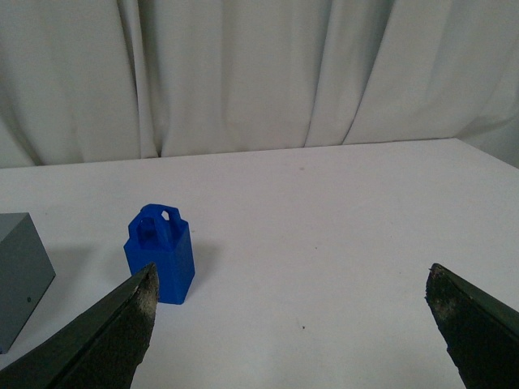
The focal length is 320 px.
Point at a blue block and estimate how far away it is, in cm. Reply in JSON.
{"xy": [160, 259], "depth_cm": 28.4}
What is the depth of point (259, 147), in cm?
63.4
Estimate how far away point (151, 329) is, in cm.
9.4
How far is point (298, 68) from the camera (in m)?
0.537
